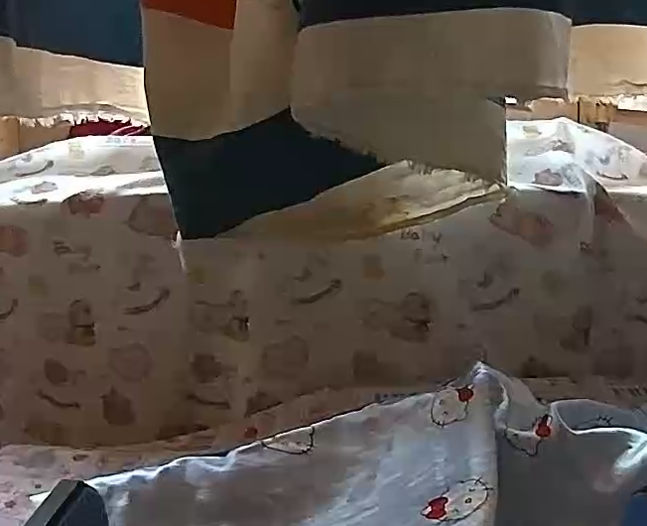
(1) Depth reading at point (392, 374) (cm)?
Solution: 43.9
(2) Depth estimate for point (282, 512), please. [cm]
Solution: 27.2
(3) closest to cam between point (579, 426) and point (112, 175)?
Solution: point (579, 426)
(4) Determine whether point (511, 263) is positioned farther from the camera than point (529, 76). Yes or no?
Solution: Yes
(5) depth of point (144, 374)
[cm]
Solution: 45.1
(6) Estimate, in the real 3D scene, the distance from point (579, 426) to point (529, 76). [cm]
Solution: 17.9
